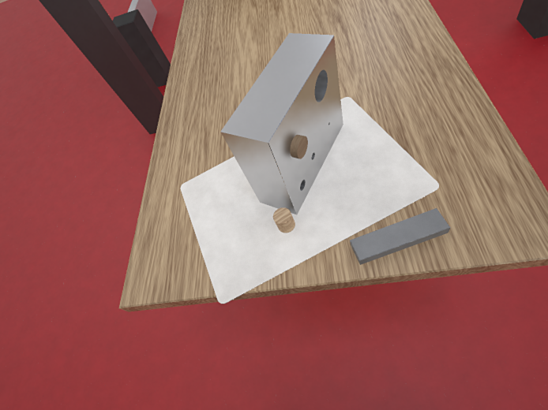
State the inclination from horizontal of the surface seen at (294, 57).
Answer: 0°
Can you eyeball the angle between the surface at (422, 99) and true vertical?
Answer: 90°
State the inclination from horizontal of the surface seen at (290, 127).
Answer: 90°
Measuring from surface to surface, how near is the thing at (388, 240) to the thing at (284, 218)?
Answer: 3.4 inches
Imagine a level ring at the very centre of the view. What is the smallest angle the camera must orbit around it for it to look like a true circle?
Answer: 34°
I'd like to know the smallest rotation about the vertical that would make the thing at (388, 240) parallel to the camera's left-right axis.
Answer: 16°
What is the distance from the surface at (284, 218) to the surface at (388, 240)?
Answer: 5.7 inches
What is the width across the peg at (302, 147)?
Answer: 1.2 inches
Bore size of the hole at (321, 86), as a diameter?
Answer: 1.7 inches
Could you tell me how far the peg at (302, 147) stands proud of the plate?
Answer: 0.4 inches
